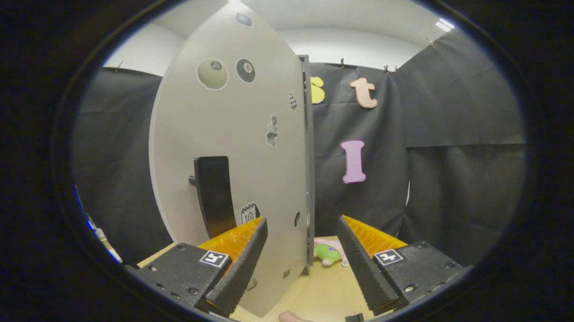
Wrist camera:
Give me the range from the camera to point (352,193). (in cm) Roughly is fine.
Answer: About 94 cm
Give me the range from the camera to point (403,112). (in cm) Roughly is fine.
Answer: About 81 cm
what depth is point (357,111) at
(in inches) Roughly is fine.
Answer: About 36 in
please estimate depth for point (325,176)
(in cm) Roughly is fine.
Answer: About 97 cm
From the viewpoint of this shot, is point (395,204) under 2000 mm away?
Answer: Yes
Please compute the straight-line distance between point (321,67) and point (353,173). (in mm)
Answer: About 931 mm
